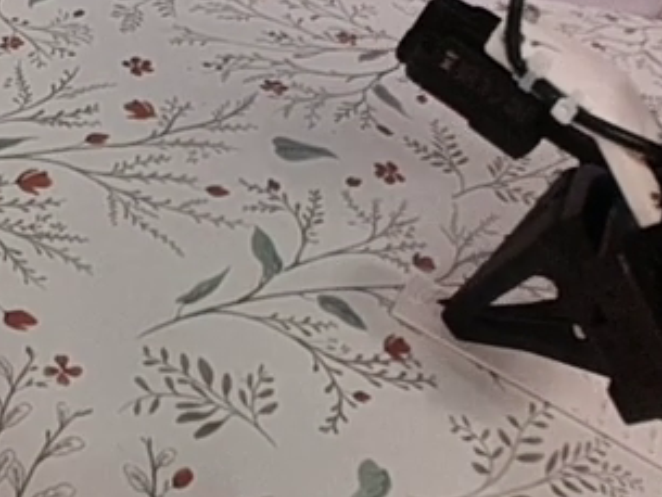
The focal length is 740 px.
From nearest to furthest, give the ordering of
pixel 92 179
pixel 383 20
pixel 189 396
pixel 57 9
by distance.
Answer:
pixel 189 396, pixel 92 179, pixel 57 9, pixel 383 20

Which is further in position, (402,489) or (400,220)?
(400,220)

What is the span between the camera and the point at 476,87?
219 millimetres

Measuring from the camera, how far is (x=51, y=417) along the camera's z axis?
223mm

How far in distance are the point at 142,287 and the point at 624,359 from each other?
0.173 meters

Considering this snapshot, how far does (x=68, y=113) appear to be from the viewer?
0.330 m

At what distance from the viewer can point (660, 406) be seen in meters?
0.219

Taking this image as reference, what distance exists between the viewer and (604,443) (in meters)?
0.289

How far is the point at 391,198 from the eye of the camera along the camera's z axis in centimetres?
35.6

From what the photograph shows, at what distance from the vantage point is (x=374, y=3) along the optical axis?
0.512m

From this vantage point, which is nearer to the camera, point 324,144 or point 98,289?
point 98,289

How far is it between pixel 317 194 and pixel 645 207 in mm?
163

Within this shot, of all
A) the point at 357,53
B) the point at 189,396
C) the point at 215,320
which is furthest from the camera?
the point at 357,53

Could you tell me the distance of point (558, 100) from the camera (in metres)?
0.205

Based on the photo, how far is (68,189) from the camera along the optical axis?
29.6cm

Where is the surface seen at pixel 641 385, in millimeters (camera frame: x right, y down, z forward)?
(99, 42, 220)

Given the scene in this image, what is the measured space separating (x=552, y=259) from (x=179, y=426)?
132 mm

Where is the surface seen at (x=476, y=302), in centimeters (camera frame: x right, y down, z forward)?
(5.5, 2.0, 27.6)

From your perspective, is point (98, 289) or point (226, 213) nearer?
point (98, 289)

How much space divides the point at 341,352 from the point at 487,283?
0.199 ft

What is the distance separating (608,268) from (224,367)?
13.5cm

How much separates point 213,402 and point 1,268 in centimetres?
9.6

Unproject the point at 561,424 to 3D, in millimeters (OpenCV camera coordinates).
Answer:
(95, 71, 289)
